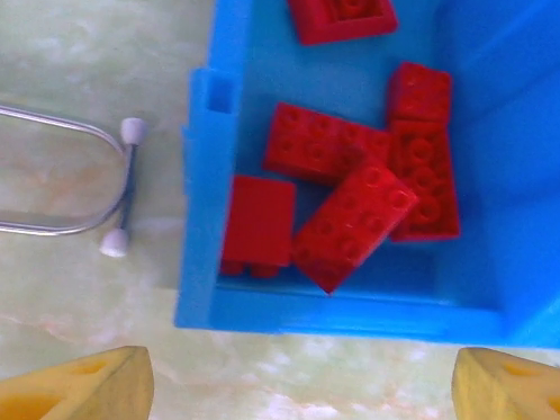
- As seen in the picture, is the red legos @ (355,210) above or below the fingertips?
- above
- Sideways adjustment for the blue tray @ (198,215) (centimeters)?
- left 2.9 cm
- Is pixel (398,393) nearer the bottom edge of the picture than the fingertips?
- yes
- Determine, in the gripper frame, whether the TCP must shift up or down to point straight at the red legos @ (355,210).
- down
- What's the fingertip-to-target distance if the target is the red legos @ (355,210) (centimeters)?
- 11.6 cm
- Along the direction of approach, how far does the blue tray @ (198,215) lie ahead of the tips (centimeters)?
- 3.6 cm
